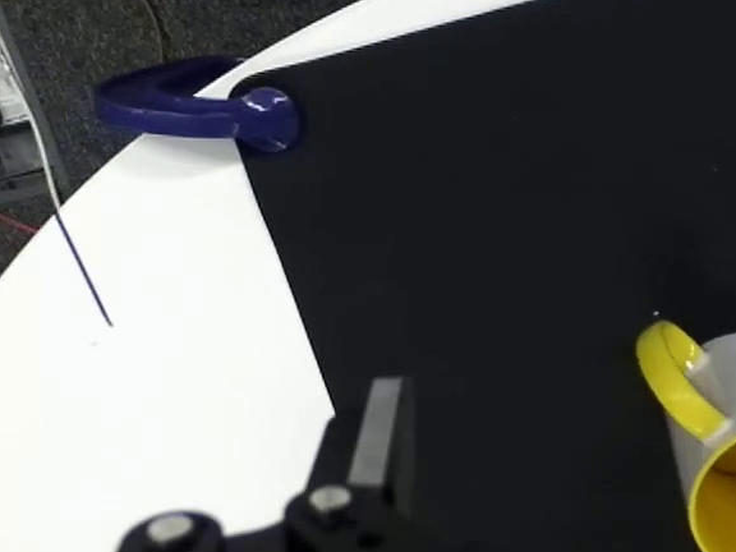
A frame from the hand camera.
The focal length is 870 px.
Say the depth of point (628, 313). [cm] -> Somewhere near 42.7 centimetres.
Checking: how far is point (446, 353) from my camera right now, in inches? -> The depth is 17.9 inches.
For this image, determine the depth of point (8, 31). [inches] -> Maybe 49.2 inches.
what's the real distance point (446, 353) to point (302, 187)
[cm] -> Around 11.2 centimetres.
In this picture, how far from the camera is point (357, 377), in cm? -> Close to 47.1 centimetres.
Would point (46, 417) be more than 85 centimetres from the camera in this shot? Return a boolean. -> false
